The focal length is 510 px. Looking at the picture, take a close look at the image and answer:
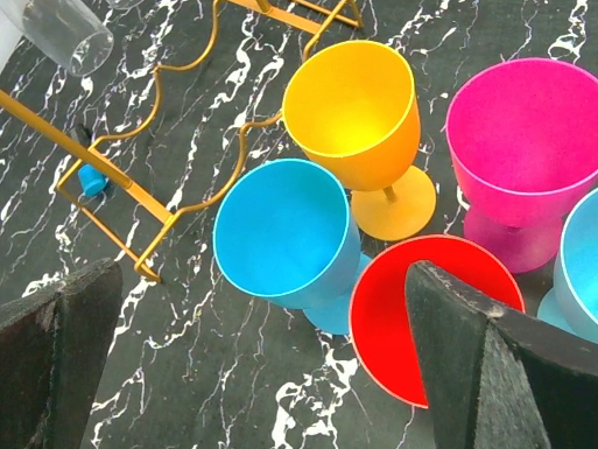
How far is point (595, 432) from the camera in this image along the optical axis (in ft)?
0.203

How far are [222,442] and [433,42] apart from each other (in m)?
0.419

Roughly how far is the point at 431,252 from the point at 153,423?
0.314 metres

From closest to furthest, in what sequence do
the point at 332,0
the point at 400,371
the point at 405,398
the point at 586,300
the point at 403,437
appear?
the point at 405,398, the point at 400,371, the point at 586,300, the point at 403,437, the point at 332,0

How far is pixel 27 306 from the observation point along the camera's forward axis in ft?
0.331

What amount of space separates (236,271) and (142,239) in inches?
9.93

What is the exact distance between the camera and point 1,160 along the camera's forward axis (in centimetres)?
64.2

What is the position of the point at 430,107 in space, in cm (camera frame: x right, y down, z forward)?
(12.3, -10.9, 47.4)

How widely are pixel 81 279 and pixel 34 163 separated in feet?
1.888

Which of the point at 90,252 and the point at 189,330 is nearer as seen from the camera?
the point at 189,330

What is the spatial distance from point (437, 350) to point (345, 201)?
6.58 inches

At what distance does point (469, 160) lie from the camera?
12.78 inches

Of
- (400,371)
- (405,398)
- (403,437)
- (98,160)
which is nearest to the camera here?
(405,398)

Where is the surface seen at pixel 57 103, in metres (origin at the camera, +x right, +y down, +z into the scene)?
(-0.315, -0.158, 0.646)

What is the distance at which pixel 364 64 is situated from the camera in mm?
331

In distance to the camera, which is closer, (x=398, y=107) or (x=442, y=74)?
(x=398, y=107)

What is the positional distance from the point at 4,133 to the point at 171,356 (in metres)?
0.417

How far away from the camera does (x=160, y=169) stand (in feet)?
1.808

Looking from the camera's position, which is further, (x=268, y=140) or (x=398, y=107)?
(x=268, y=140)

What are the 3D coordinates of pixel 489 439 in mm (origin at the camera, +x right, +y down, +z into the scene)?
(35, 39, 93)

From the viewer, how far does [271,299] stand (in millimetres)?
281

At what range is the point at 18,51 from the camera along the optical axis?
719 mm

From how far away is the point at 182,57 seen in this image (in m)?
0.604
